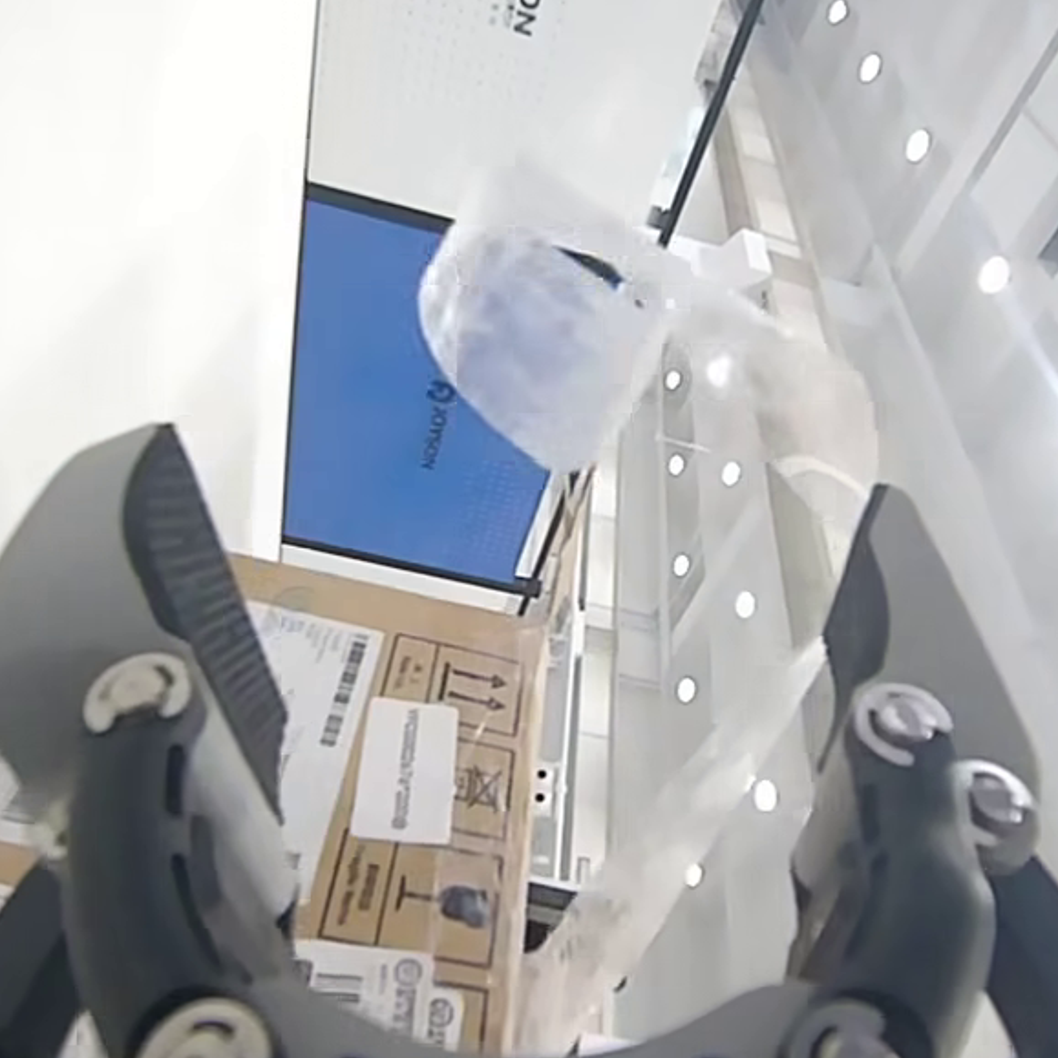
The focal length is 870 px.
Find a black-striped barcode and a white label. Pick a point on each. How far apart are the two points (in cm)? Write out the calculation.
Black-striped barcode: pixel (348, 680), depth ≈ 30.4 cm
White label: pixel (413, 740), depth ≈ 29.3 cm
Difference in the image plane ≈ 3.0 cm
Depth difference = 30.4 - 29.3 = 1.1 cm
Distance = √(difference in the image plane² + depth difference²) = √(3.0² + 1.1²) = 3.2 cm
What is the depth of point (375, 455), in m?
3.104
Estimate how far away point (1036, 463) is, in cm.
539.0
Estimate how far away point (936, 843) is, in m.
0.077
